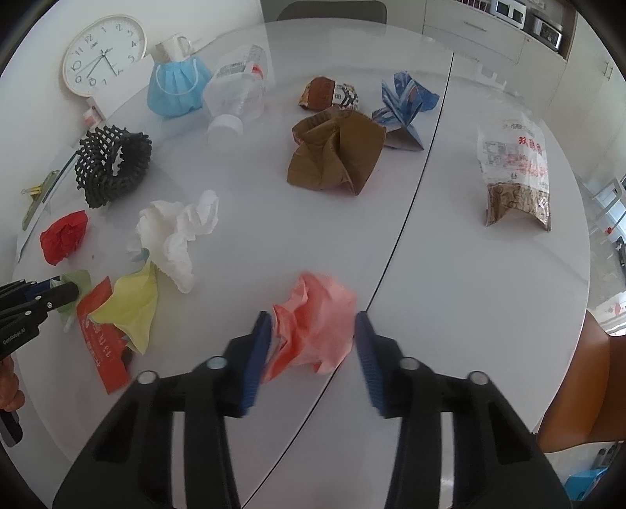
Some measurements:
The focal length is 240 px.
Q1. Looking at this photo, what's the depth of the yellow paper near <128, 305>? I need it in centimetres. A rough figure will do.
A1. 12 cm

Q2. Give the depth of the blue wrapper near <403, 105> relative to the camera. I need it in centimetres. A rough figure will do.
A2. 17 cm

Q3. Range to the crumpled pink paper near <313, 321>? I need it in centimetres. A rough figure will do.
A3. 12 cm

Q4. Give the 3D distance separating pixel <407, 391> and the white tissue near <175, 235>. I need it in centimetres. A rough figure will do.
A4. 15 cm

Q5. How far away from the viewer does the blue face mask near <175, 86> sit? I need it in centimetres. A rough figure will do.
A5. 22 cm

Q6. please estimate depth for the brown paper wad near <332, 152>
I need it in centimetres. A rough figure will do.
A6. 16 cm

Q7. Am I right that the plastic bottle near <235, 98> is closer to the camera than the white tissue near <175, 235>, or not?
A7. nope

